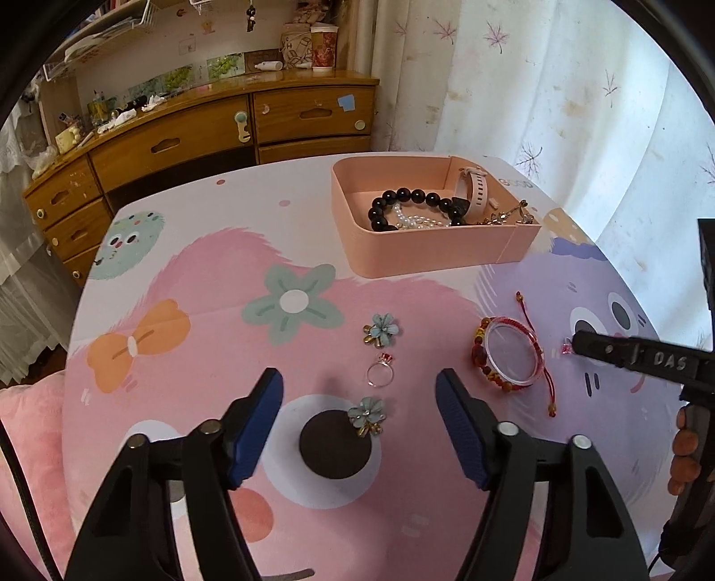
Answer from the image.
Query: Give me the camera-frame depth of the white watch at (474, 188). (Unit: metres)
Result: 0.229 m, roughly.
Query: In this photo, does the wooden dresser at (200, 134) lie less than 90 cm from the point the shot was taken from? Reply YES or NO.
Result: YES
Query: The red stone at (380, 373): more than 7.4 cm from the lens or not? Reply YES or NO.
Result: YES
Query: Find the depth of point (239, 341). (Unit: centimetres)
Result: It's 17.4 cm away.
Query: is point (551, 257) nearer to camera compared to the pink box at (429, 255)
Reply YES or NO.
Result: NO
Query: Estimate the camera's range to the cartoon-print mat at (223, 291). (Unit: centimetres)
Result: Estimated at 19.9 cm.
